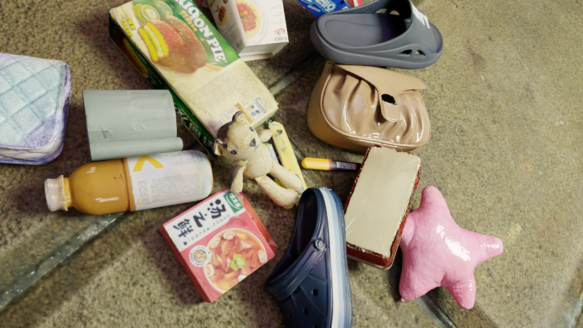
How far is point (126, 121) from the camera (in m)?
0.476
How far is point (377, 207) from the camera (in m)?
0.575
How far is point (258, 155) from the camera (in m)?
0.526
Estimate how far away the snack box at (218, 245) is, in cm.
55.1
